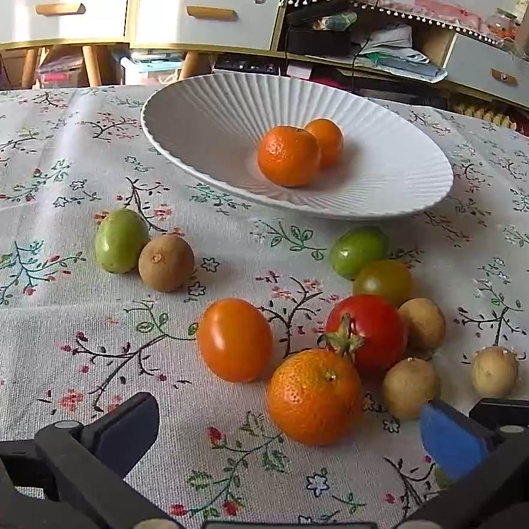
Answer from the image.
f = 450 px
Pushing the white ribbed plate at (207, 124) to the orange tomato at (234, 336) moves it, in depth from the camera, closer
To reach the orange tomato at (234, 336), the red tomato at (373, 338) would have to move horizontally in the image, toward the left.
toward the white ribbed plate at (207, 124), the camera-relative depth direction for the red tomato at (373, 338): farther
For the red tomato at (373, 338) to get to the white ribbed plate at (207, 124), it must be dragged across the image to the left.
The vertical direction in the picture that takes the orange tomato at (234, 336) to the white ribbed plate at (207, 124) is up.
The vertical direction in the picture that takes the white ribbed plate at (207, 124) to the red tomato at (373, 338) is down.
